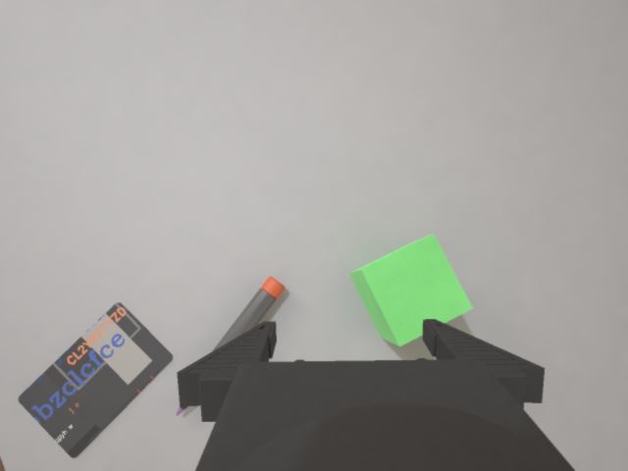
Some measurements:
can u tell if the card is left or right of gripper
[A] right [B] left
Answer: B
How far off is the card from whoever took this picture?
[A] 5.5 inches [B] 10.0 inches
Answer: B
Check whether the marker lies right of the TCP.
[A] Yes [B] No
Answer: B
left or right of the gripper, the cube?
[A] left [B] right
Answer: B
